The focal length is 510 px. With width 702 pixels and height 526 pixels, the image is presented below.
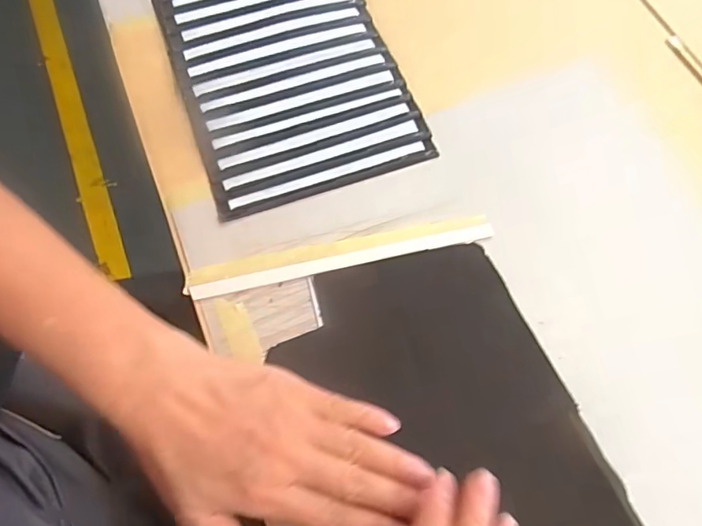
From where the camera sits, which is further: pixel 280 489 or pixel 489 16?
pixel 489 16

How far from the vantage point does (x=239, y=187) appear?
376mm

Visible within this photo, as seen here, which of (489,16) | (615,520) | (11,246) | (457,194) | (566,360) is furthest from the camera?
(489,16)

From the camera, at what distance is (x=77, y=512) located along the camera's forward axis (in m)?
0.33

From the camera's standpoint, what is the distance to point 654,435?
0.33 meters

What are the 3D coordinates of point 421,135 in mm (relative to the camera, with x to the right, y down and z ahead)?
(55, -100, 405)

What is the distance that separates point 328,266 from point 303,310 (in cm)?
3.6

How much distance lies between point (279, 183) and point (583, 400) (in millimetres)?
255

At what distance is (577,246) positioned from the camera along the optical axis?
0.38 meters

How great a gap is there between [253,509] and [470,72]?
38.4cm

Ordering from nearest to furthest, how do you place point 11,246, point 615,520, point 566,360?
point 11,246 < point 615,520 < point 566,360

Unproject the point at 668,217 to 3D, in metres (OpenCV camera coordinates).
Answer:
(0.245, -0.035, 0.403)

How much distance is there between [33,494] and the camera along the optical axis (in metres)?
0.32

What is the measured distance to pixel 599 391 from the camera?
1.106 ft

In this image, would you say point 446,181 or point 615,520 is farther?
point 446,181

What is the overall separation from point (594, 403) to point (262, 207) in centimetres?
26.0

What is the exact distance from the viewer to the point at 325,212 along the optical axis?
376 millimetres

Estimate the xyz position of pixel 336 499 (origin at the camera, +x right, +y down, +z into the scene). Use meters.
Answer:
(-0.008, 0.130, 0.282)

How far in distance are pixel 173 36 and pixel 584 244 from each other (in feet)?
1.20

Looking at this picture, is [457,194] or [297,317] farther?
[457,194]

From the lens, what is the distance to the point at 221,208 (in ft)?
1.22

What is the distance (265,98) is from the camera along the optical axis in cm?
40.7

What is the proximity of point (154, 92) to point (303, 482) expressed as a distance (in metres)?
0.32
